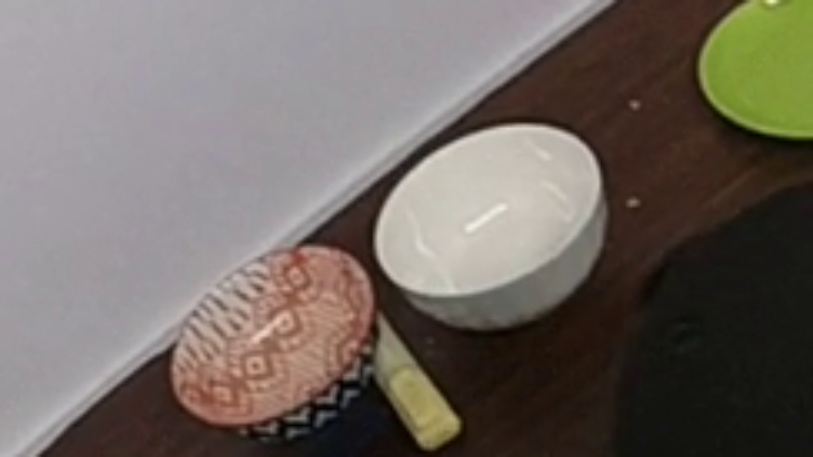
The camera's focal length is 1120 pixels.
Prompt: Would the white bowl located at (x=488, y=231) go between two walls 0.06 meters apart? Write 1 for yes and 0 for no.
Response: 0

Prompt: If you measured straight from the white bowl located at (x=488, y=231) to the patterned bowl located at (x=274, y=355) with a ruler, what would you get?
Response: The estimated distance from the patterned bowl located at (x=274, y=355) to the white bowl located at (x=488, y=231) is 0.143 meters.

